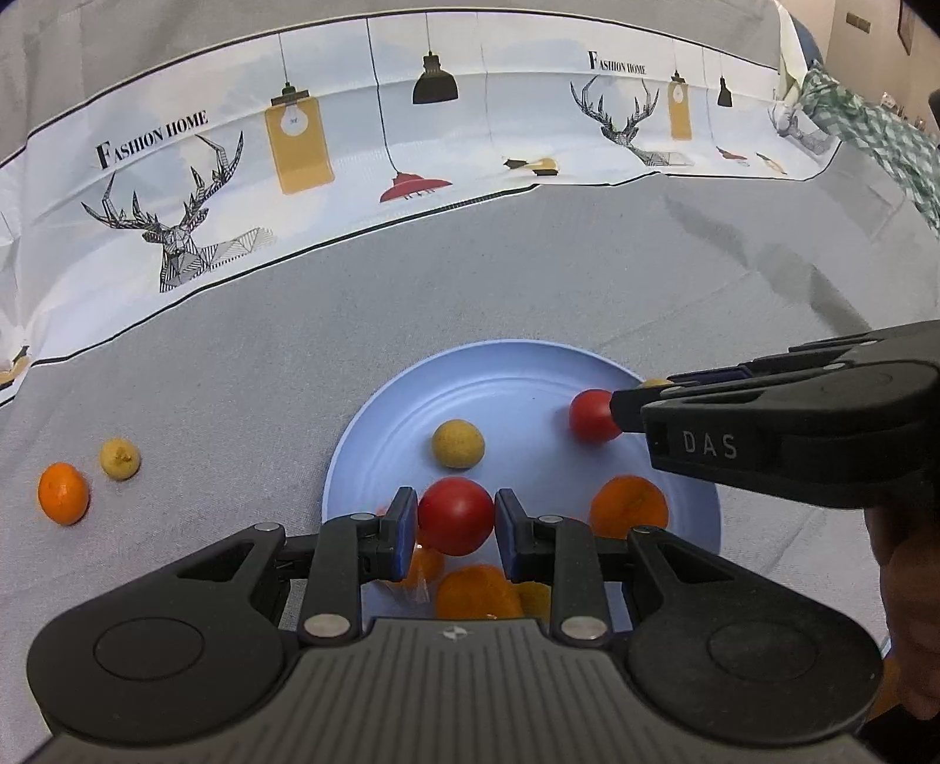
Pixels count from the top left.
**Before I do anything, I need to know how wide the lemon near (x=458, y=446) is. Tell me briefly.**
About 0.027 m across.

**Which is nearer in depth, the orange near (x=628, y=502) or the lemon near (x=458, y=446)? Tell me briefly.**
That would be the orange.

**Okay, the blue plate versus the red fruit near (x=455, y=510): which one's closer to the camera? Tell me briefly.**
The red fruit is closer.

